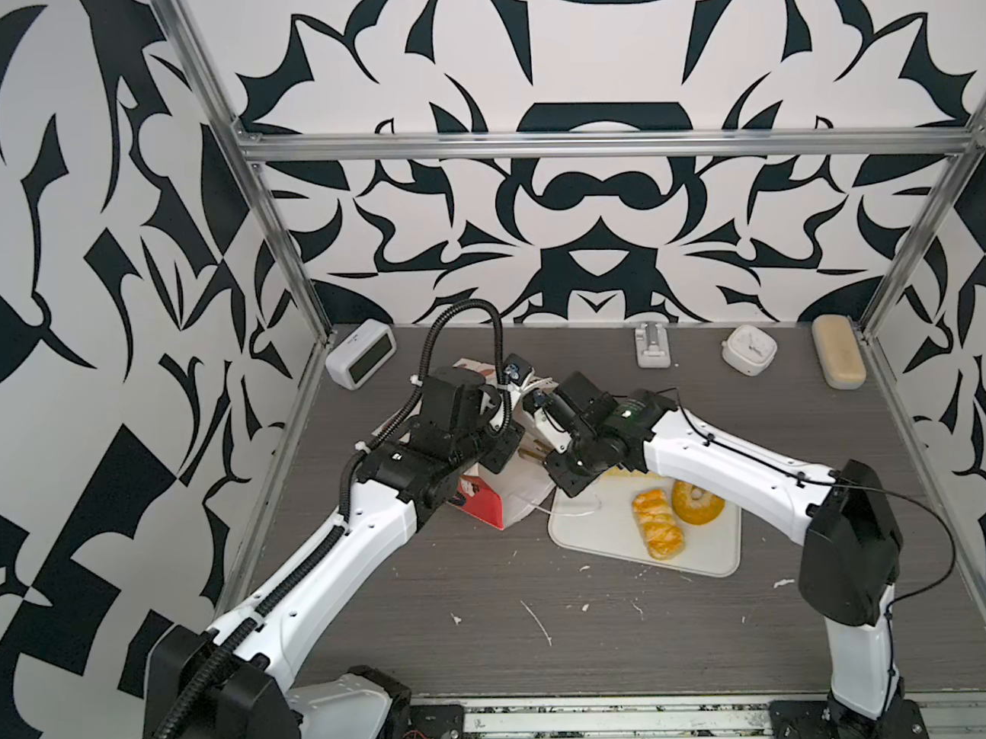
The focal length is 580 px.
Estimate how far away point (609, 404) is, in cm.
68.2
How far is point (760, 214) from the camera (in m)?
1.076
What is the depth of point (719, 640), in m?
0.834
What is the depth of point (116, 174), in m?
0.716
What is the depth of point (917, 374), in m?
1.140
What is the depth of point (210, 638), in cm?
41.5
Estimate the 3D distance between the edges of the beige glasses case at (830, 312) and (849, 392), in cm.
18.7
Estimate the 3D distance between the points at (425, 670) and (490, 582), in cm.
14.8
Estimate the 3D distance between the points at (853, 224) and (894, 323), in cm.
25.5
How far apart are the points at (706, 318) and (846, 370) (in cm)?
30.8
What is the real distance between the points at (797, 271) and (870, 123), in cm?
30.6
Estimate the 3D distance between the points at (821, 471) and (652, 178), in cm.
67.7
